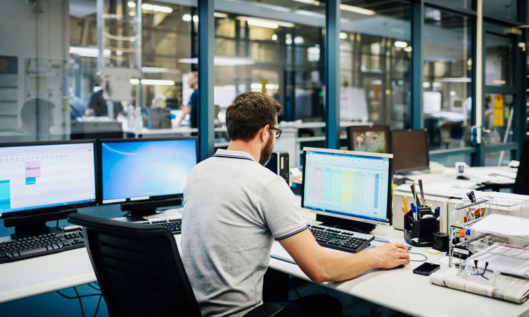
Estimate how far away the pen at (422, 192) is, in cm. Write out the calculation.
Edges: (419, 179), (424, 205)
Actual size parallel to the image plane ≈ 12.4 cm
Size in pixels = √((424 - 419)² + (205 - 179)²) = 26 px
Focal length ≈ 440 px
Distance = focal length × actual size / size in pixels = 440 × 12.4 / 26 = 209.8 cm
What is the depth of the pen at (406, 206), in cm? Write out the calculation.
Edges: (404, 196), (406, 214)
Actual size parallel to the image plane ≈ 8.5 cm
Size in pixels = √((406 - 404)² + (214 - 196)²) = 18 px
Distance = focal length × actual size / size in pixels = 440 × 8.5 / 18 = 207.8 cm
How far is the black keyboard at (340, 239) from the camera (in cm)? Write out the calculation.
Edges: (308, 227), (374, 239)
Actual size parallel to the image plane ≈ 30.0 cm
Size in pixels = √((374 - 308)² + (239 - 227)²) = 67 px
Distance = focal length × actual size / size in pixels = 440 × 30.0 / 67 = 197.0 cm
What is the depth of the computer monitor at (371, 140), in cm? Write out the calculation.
Edges: (347, 140), (390, 139)
Actual size parallel to the image plane ≈ 34.0 cm
Size in pixels = √((390 - 347)² + (140 - 139)²) = 43 px
Distance = focal length × actual size / size in pixels = 440 × 34.0 / 43 = 347.9 cm
